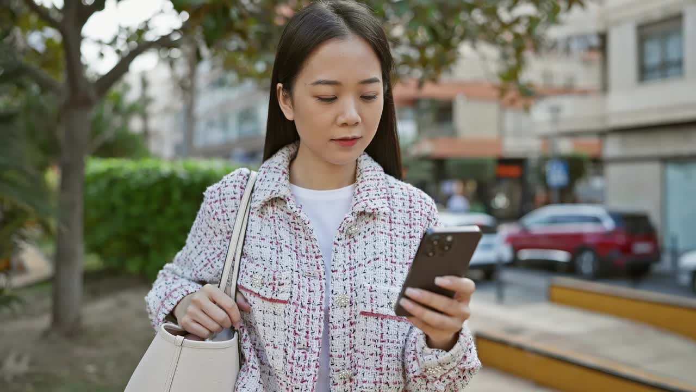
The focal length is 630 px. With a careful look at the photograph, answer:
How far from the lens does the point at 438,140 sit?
1294 inches

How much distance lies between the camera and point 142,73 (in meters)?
12.6

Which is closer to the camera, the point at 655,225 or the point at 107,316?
the point at 107,316

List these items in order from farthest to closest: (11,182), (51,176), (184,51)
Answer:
1. (51,176)
2. (184,51)
3. (11,182)

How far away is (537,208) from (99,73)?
3132 cm

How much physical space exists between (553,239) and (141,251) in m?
10.5

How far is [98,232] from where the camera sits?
897 cm

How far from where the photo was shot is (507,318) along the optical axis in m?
8.81

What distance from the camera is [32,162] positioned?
5156 mm

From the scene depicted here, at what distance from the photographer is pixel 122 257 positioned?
29.7ft

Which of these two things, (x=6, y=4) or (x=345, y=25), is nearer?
(x=345, y=25)

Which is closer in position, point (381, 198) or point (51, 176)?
point (381, 198)

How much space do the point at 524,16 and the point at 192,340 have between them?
195 inches

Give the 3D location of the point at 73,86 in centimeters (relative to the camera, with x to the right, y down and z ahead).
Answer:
(-241, -96, 556)

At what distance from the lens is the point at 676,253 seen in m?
13.6

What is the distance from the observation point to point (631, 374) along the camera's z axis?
4.63 metres

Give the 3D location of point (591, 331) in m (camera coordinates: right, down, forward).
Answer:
(2.87, 1.60, 7.46)

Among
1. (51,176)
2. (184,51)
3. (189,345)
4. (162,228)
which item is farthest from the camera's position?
(51,176)

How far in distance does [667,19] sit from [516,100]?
12034 mm

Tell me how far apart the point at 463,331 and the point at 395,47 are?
4260 mm

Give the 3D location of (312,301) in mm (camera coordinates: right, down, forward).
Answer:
(-92, 277, 1666)

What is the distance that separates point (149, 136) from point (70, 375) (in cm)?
991

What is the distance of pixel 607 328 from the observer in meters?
7.62
